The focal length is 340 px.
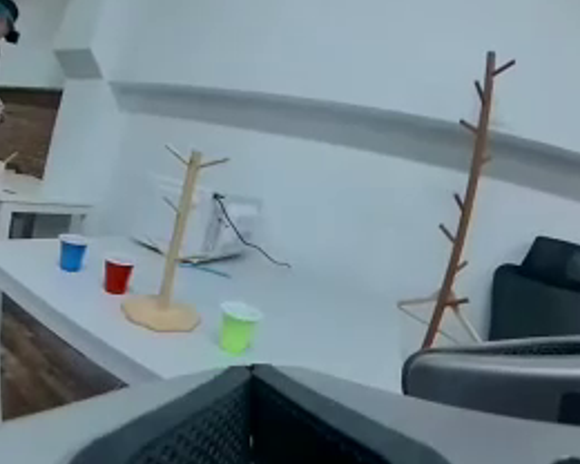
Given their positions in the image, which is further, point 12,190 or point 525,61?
point 12,190

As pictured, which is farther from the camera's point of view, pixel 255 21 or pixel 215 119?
pixel 215 119

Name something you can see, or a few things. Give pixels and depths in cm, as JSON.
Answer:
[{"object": "tree", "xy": [179, 237], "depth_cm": 62.4}]

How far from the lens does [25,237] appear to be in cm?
191.6

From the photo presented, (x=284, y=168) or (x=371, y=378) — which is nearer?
(x=371, y=378)

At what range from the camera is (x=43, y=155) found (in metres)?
2.101

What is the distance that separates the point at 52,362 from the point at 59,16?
8.347 feet

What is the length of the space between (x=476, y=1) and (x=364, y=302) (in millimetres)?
1321

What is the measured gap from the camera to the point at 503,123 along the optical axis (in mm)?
1172

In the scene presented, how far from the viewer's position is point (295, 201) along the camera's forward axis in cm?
153.6

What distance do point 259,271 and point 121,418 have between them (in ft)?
3.873

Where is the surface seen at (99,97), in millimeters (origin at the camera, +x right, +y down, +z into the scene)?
(-1123, -797, 1694)

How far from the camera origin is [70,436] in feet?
0.200

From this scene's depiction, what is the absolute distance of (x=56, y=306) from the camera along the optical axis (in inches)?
20.35

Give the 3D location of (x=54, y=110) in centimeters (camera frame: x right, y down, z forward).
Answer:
(-177.6, -90.9, 207.0)

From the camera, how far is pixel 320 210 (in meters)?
1.505

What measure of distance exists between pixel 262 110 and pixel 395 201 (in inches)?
30.36

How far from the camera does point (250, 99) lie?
157.3 centimetres
